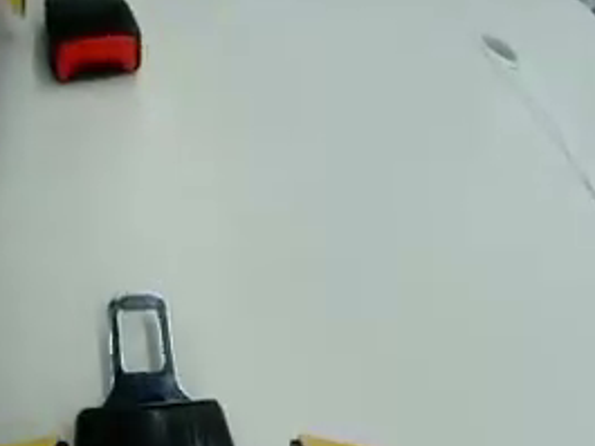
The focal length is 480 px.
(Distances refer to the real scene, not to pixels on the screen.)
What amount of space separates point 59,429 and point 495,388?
0.192 metres

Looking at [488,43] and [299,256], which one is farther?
[488,43]

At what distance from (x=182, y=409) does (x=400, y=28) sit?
0.383 m

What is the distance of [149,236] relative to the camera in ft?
0.631

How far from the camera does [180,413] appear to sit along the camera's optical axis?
130mm

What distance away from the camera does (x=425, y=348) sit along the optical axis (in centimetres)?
20.8

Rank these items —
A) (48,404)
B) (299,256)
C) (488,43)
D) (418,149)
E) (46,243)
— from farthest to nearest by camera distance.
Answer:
(488,43), (418,149), (299,256), (46,243), (48,404)

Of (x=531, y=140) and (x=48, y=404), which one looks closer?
(x=48, y=404)

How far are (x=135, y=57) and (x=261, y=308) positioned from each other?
0.154 m

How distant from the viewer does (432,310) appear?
0.222m

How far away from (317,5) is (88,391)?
13.77 inches

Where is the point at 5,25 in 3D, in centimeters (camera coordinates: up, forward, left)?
(13.5, 25.1, 18.1)

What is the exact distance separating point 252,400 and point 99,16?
0.682 ft

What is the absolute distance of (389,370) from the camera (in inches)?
7.67

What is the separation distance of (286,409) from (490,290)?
0.139 metres

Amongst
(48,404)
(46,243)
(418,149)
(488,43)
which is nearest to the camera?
(48,404)

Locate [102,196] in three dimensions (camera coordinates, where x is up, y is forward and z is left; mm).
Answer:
(13, 196, 85)

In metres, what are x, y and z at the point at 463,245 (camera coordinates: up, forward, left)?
(-0.011, 0.259, -0.095)

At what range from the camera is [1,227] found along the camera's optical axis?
170mm

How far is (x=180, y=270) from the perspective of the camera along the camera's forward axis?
0.188 metres

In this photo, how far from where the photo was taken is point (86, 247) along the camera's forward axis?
7.03 inches

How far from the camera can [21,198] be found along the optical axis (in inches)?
7.12
